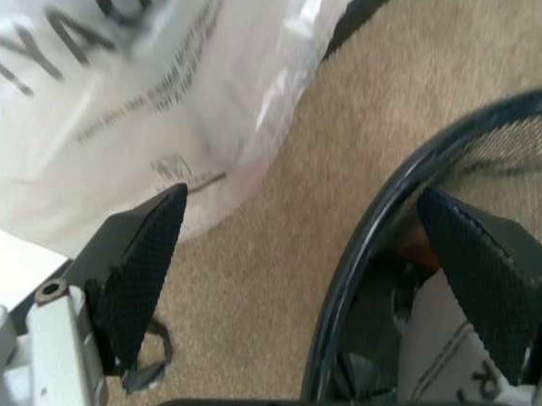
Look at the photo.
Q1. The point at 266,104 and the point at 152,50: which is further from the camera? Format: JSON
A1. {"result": "point at 266,104"}

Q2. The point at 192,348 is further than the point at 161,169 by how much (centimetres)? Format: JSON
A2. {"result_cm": 21.4}

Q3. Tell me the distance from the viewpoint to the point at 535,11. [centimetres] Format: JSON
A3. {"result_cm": 40.7}

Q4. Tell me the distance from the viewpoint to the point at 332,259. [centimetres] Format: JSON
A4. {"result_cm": 37.8}

